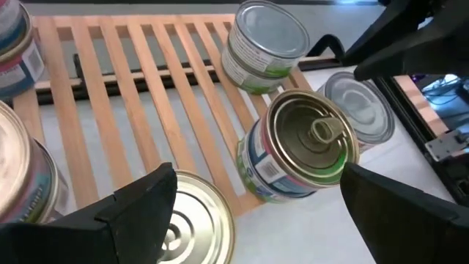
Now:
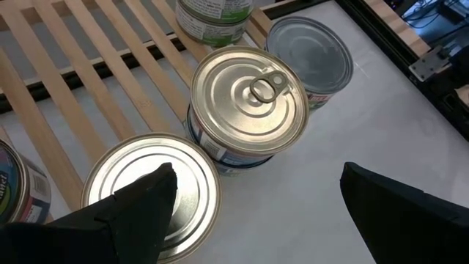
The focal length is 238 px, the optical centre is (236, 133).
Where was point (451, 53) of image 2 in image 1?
[467, 139]
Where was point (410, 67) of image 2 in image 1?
[427, 144]
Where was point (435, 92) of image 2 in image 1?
[449, 174]
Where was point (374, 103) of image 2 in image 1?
[386, 172]
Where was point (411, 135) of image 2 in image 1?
hidden
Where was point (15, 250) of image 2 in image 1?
on the gripper
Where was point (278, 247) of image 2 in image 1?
out of view
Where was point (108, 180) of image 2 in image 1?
hidden
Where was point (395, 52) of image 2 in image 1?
[413, 126]
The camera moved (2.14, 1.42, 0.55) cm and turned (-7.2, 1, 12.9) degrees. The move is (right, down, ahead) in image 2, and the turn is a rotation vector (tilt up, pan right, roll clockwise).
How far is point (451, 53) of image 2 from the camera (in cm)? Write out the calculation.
Same point in image 1: (467, 139)
Lens distortion: small
With the camera's turn undone = (467, 139) rotated by (7.2, -1, -12.9) degrees = (455, 58)
Parallax in y = 58 − 53 = 5 px, too small to triangulate
Estimated depth ≈ 56.5 cm
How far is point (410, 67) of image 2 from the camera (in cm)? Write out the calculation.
Same point in image 1: (427, 144)
Lens distortion: small
With the camera's turn undone = (427, 144) rotated by (7.2, -1, -12.9) degrees = (417, 72)
Parallax in x = 417 − 410 = 7 px, too small to triangulate
Estimated depth ≈ 61.6 cm
